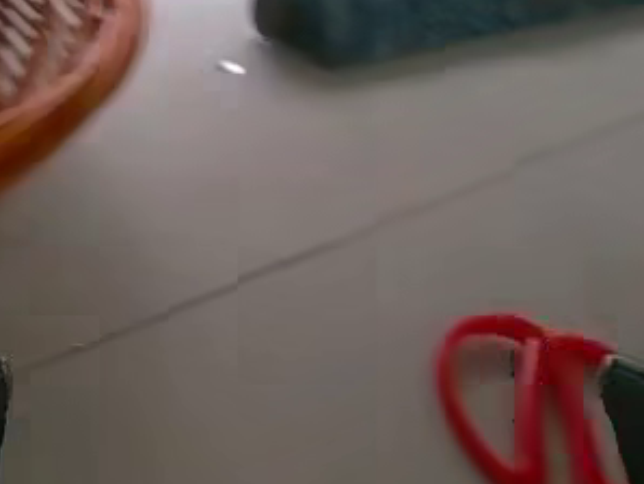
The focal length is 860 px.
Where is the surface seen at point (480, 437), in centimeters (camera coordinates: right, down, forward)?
(5.6, 7.0, 30.4)

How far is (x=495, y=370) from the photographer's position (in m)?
0.33

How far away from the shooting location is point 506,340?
350mm

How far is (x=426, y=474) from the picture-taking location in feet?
0.93

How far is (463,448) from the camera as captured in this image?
297mm

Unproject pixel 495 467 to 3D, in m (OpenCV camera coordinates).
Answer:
(0.059, 0.077, 0.288)

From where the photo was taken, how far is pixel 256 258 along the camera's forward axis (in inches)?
13.72

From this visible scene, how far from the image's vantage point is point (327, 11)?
0.46 m

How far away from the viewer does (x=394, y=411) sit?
30.3 centimetres

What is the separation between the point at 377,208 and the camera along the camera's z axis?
39.7cm

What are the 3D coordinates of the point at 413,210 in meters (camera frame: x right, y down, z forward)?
(0.041, -0.013, 0.404)

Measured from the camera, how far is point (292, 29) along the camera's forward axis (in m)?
0.48
